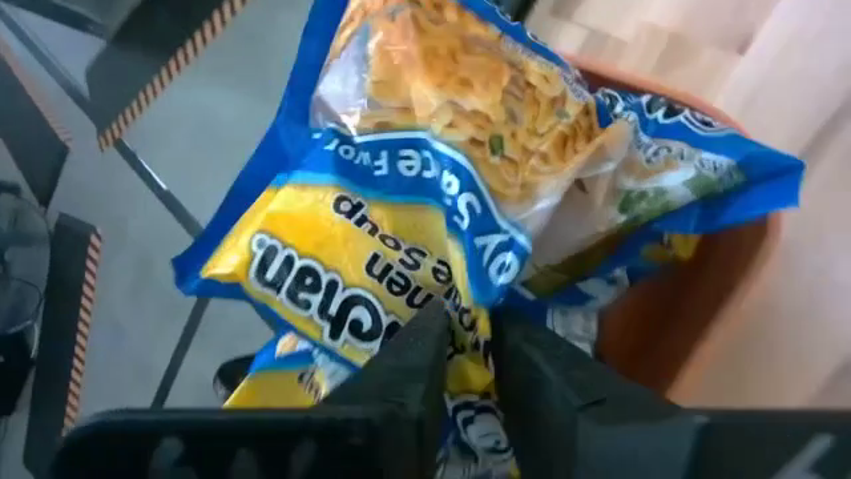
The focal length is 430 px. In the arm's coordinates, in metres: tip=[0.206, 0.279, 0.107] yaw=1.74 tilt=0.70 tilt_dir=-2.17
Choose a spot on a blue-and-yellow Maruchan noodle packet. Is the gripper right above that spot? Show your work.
Blue-and-yellow Maruchan noodle packet: at (439, 200)
Going straight down, the gripper lands at: (469, 318)
Gap right in the image ≈ -0.001 m
Gap up in the image ≈ 0.028 m
Image right, in the arm's axes = (cos(yaw), sin(yaw)) = (cos(1.74), sin(1.74)) = (-0.168, 0.986)
Image up, in the arm's axes = (-sin(yaw), cos(yaw)) = (-0.986, -0.168)
Move = gap right · image right + gap up · image up = -0.001 · (-0.168, 0.986) + 0.028 · (-0.986, -0.168) = (-0.027, -0.006) m
Goal = tip + move = (0.206, 0.279) + (-0.027, -0.006) = (0.179, 0.273) m
Distance to move = √((-0.027)² + (-0.006)²) = 0.028 m
Lined up (within 0.02 m)? 0.028 ≥ 0.02, so no
